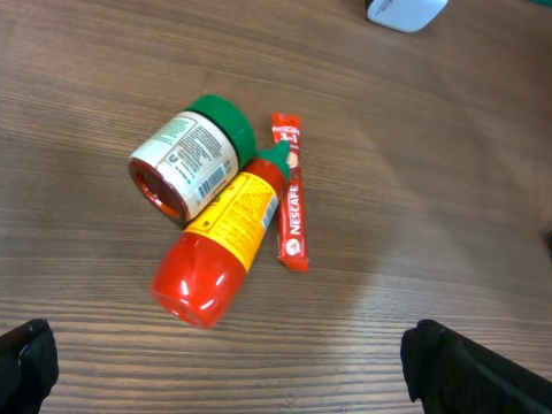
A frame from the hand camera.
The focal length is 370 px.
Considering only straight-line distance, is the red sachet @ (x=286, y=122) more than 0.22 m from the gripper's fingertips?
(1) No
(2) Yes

2

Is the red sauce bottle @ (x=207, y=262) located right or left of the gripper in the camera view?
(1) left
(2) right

1

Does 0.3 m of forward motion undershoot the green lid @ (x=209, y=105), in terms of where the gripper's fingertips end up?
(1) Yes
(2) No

2

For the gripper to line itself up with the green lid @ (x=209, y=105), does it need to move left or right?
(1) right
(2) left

2

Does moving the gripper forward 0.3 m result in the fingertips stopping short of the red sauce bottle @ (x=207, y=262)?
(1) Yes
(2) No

2

